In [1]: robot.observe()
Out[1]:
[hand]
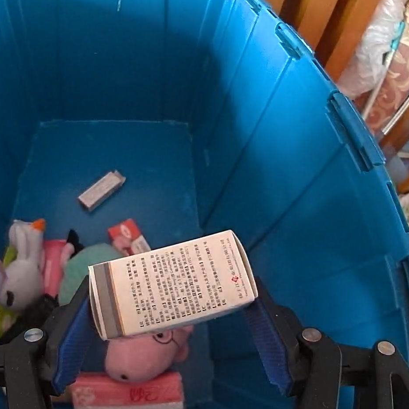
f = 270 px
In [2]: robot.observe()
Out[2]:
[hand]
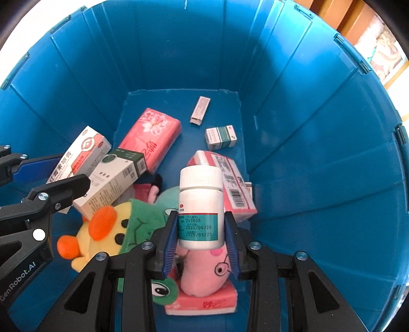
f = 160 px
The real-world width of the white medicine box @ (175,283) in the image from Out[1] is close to three centimetres.
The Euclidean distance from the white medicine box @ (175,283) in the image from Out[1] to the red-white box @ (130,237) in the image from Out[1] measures twenty-nine centimetres.
